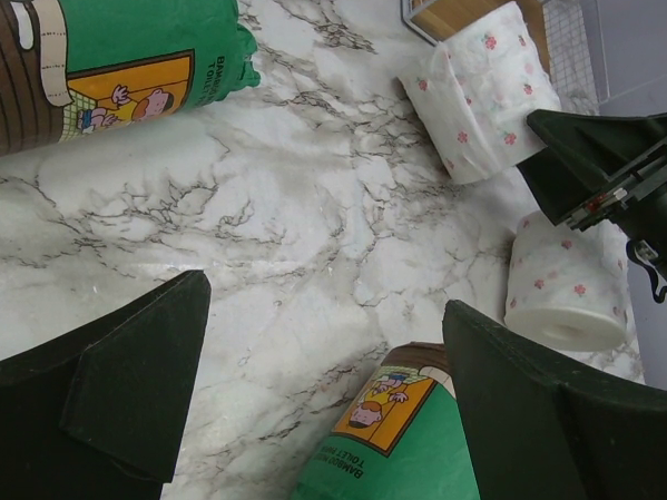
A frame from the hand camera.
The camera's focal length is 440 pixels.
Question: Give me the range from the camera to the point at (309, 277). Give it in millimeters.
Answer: Maybe 309 millimeters.

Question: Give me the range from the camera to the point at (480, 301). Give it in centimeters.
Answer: Somewhere near 43.5 centimeters.

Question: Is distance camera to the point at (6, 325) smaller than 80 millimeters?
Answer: No.

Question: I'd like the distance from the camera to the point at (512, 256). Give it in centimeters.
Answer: Around 46.2 centimeters.

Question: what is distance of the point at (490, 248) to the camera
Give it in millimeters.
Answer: That's 461 millimeters.

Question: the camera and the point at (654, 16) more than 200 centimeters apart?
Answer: No.

